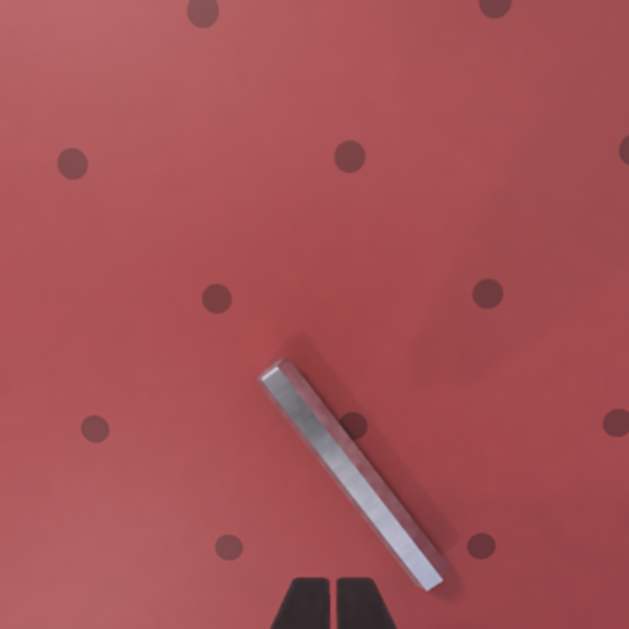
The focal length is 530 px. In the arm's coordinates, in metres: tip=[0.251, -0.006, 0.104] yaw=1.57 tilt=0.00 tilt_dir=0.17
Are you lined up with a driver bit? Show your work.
Driver bit: pixel (353, 473)
Going straight down, the gripper lands at: (331, 495)
Offset right in the image ≈ 0.005 m
Offset up in the image ≈ 0.009 m
Image right, in the arm's axes = (cos(yaw), sin(yaw)) = (cos(1.57), sin(1.57)) = (0.001, 1.000)
Image up, in the arm's axes = (-sin(yaw), cos(yaw)) = (-1.000, 0.001)
Move = offset right · image right + offset up · image up = 0.005 · (0.001, 1.000) + 0.009 · (-1.000, 0.001) = (-0.009, 0.005) m
New position = tip + move = (0.251, -0.006) + (-0.009, 0.005) = (0.242, -0.001) m
Distance to move = √((-0.009)² + 0.005²) = 0.010 m
Lined up (within 0.02 m)? 0.010 < 0.02, so yes
